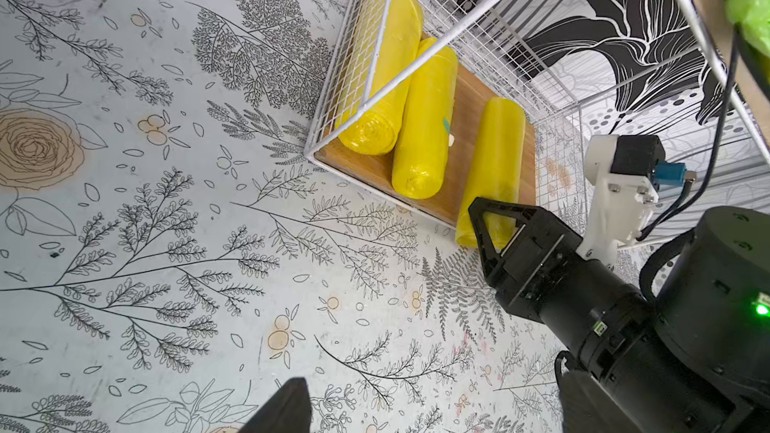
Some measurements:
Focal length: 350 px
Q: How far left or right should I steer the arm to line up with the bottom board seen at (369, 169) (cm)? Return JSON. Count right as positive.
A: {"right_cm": -5.3}
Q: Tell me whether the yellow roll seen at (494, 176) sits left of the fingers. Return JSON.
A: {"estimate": false}
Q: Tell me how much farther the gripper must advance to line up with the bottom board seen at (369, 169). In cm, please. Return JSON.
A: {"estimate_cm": 20.9}
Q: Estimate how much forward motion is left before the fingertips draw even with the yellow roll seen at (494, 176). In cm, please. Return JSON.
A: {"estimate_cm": 24.0}
